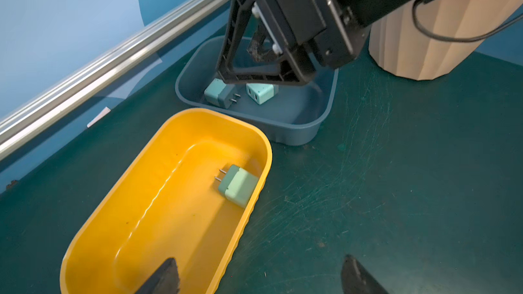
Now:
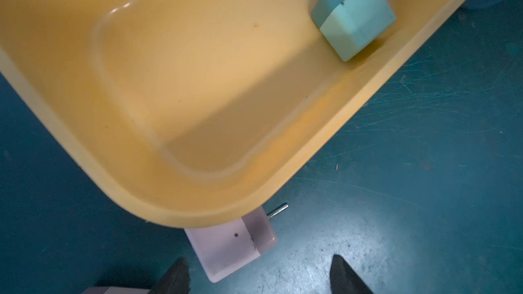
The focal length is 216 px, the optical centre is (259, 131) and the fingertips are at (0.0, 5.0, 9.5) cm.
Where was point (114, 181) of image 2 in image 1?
out of view
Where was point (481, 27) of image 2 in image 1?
[318, 145]
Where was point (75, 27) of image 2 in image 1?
[102, 271]
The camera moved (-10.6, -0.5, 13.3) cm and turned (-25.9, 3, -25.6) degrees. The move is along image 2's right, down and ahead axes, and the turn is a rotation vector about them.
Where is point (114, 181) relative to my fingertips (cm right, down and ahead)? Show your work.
In image 1: out of view, so can't triangulate
Estimated depth ≈ 8.7 cm
Right of the camera = (x - centre x) × depth / focal length = (114 - 259) × 8.7 / 216 = -5.8 cm
Down from the camera = (y - centre y) × depth / focal length = (181 - 131) × 8.7 / 216 = 2.0 cm
From the fingertips = (right, down, depth) - fingertips = (-5.8, 2.0, 8.7) - (0.0, 5.0, 9.5) = (-5.8, -3.0, -0.8) cm
Is that point where the fingertips would close? no
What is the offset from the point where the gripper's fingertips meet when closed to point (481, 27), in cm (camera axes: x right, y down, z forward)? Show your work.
In image 1: (318, 145)
Lens distortion: small
Without the rotation = (318, 145) rotated by (25.9, -3, 25.6) degrees = (319, 71)
Shift in x = 319 - 481 = -162 px
Pixels from centre = 319 - 259 = 60 px
Depth = (focal length × move right - pixels from centre × move ahead) / shift = (216 × (-10.6) - 60 × 13.3) / (-162) = (-2289.6 - 798) / (-162) = -3087.6 / (-162) = 19.1 cm
Right of the camera ≈ 19.6 cm
Down from the camera ≈ -8.7 cm
From the fingertips = (right, down, depth) - fingertips = (19.6, -8.7, 19.1) - (0.0, 5.0, 9.5) = (19.6, -13.7, 9.6) cm
Is that point where the fingertips would close? no
